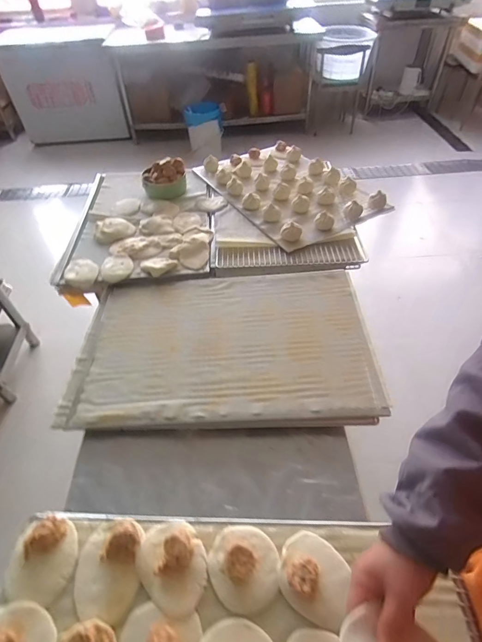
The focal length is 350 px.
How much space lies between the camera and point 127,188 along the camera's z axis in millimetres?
1236

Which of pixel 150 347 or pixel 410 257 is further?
pixel 410 257

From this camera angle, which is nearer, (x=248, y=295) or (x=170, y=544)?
(x=170, y=544)

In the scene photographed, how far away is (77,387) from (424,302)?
1900mm

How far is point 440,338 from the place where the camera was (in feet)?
5.898

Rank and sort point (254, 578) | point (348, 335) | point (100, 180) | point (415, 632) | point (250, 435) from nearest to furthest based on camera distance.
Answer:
point (415, 632), point (254, 578), point (250, 435), point (348, 335), point (100, 180)

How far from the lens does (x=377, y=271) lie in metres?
2.058

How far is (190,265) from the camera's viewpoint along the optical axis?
0.928 meters

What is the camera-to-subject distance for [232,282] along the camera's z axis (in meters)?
0.892

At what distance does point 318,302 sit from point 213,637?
62.2cm

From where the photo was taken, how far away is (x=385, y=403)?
0.654 metres

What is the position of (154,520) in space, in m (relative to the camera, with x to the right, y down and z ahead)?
(-0.127, 0.296, 0.524)

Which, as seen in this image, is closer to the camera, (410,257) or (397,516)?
(397,516)

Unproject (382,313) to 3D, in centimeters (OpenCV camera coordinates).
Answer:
(74.8, -3.8, 187.1)

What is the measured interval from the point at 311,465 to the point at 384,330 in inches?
52.97

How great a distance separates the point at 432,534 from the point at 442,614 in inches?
8.22

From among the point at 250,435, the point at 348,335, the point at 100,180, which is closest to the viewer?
the point at 250,435

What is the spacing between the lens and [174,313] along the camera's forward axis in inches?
33.01

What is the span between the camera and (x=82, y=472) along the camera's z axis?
624mm

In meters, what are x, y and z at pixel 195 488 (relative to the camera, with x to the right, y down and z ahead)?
(-0.076, 0.285, 0.602)

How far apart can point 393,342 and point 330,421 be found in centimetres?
128.2

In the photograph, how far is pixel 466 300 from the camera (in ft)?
6.785

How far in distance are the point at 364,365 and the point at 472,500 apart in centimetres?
38.3
